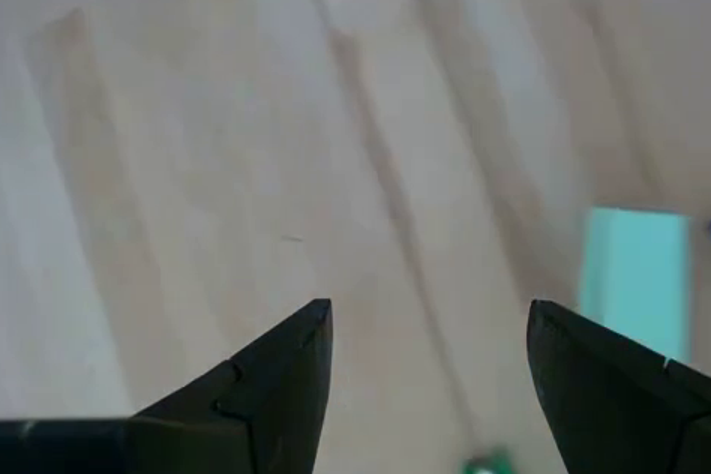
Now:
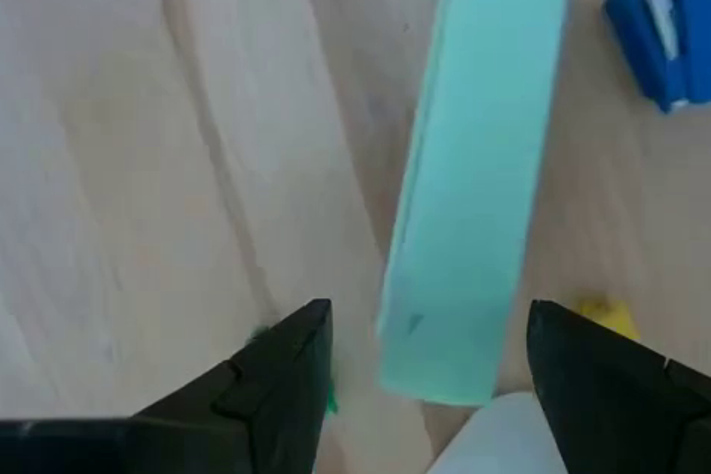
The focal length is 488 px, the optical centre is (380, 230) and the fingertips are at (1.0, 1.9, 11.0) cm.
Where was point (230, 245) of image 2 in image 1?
[447, 397]
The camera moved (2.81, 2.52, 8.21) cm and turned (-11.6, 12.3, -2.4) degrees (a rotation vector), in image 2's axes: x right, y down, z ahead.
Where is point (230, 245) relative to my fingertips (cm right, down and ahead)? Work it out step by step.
Match in image 1: (447, 397)
Lens distortion: small
Without the rotation = (447, 397) rotated by (11.6, -12.3, 2.4) degrees = (336, 292)
Parallax in x = 336 − 230 = 106 px
Pixels from centre = 336 − 380 = -44 px
Depth = (focal length × move right − pixels from centre × move ahead) ÷ parallax = (488 × 2.81 − (-44) × 8.21) ÷ 106 = (1371.28 − (-361.24)) ÷ 106 = 1732.52 ÷ 106 = 16.3 cm
Right of the camera = (x − centre x) × depth ÷ focal length = (230 − 380) × 16.3 ÷ 488 = -5.0 cm
Down from the camera = (y − centre y) × depth ÷ focal length = (245 − 230) × 16.3 ÷ 488 = 0.5 cm
Offset = (right, down, depth) − fingertips = (-5.0, 0.5, 16.3) − (1.0, 1.9, 11.0) = (-6.0, -1.4, 5.3) cm
Is that point where the fingertips would close? no
